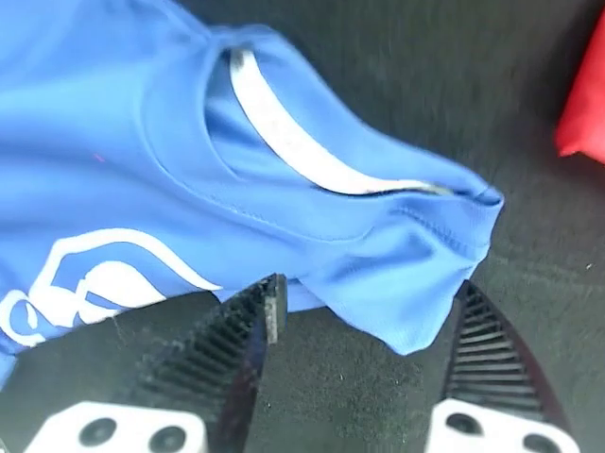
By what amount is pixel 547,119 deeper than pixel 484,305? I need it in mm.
70

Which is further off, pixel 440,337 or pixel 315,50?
pixel 440,337

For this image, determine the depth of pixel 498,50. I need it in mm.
174

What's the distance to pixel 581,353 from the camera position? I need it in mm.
227

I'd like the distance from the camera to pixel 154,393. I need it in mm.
84

